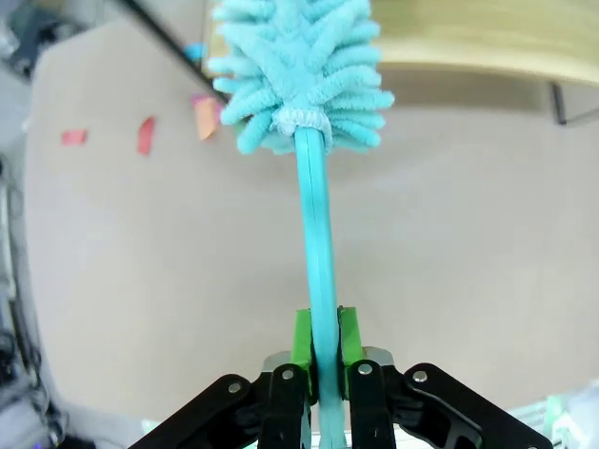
[request] distance camera the duster at x=300, y=63
[reply] 0.110 m
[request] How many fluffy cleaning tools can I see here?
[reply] Just one
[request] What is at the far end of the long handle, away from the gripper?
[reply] A fluffy teal head
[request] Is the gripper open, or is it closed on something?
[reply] The gripper is closed around a teal handle.
